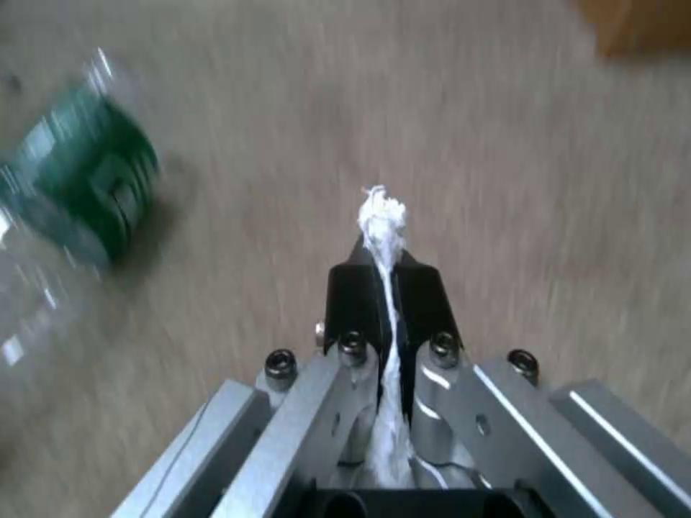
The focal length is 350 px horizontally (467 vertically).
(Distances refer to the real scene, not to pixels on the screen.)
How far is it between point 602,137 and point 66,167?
374 millimetres

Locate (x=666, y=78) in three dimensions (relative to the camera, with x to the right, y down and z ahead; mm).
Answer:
(297, -126, 324)

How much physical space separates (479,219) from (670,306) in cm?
12.0

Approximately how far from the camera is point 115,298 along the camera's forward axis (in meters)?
0.22

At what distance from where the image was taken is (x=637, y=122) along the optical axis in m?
0.29

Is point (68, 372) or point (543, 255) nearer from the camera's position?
point (68, 372)

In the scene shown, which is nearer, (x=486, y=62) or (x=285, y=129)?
(x=285, y=129)

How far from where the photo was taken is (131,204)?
0.706 feet

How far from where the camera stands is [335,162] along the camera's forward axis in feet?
0.88

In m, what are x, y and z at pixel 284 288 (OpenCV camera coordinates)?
(-0.040, 0.015, 0.220)

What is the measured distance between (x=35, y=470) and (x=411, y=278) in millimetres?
201

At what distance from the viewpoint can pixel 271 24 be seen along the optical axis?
1.166 ft

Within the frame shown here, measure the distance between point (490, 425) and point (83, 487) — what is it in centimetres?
19.6

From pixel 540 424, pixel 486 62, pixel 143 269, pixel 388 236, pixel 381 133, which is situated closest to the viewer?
pixel 540 424

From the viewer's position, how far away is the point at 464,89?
0.31 metres

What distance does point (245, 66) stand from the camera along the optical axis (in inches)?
12.71

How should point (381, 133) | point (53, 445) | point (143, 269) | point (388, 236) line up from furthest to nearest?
point (381, 133) > point (143, 269) > point (53, 445) > point (388, 236)

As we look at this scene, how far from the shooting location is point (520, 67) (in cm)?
32.7

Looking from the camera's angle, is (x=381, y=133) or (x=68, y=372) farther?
(x=381, y=133)

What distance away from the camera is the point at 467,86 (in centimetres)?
31.3

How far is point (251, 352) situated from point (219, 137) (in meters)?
0.14

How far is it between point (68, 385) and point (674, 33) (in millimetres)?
524

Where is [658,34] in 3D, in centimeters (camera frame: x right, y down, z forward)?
(29.1, -15.7, 32.7)
